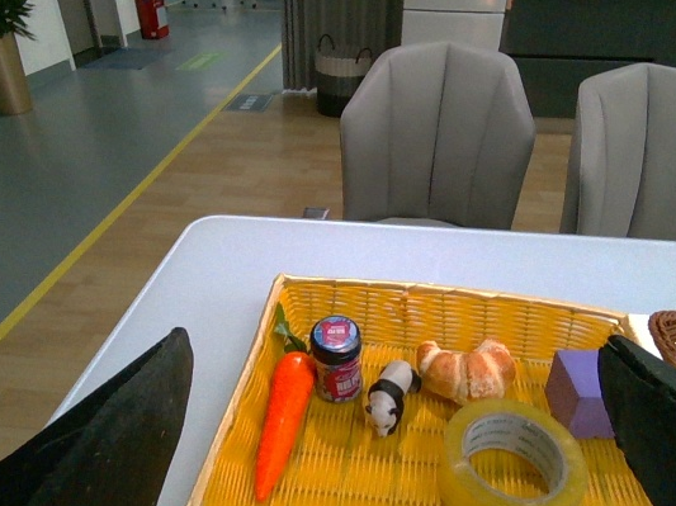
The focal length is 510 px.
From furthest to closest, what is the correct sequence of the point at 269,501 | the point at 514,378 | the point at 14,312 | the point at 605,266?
1. the point at 14,312
2. the point at 605,266
3. the point at 514,378
4. the point at 269,501

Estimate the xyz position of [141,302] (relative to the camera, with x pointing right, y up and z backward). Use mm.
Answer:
(-257, -65, -665)

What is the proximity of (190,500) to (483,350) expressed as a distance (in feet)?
0.97

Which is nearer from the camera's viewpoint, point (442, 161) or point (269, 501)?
point (269, 501)

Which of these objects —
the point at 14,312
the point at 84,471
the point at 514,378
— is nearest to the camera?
the point at 84,471

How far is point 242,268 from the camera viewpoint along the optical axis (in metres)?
0.73

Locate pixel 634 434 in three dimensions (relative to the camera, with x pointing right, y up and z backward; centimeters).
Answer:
(5.2, -3.2, -8.8)

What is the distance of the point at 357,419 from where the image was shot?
484mm

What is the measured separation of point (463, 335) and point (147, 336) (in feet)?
1.21

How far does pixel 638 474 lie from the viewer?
0.09m

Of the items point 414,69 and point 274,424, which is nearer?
point 274,424

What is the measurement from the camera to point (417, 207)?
114.5cm

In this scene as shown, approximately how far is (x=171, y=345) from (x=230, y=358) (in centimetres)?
49.7

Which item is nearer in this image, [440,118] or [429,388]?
[429,388]

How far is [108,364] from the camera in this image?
56.6 cm

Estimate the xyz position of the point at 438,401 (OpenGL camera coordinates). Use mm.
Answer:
(100, -148, -506)

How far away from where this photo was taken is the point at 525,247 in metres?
0.79

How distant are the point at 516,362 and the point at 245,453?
303 millimetres

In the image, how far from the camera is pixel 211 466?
0.38m

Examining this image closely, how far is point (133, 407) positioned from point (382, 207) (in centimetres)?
109.9

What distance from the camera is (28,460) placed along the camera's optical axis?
6.6 cm

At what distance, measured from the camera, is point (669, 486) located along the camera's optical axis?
0.264 ft

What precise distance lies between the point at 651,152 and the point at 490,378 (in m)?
0.76
